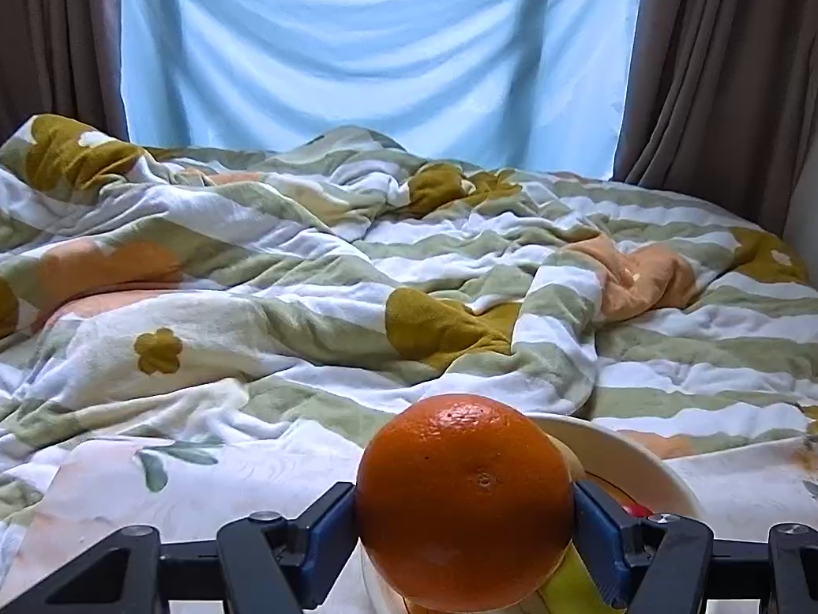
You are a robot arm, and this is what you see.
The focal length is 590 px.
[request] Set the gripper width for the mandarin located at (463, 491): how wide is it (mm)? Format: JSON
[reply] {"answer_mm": 49}
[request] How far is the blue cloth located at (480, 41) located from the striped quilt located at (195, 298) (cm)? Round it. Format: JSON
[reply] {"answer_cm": 98}
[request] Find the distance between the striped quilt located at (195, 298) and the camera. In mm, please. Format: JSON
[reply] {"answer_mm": 721}
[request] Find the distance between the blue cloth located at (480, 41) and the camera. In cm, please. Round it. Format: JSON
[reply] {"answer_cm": 128}
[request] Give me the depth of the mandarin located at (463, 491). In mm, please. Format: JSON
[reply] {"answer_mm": 123}
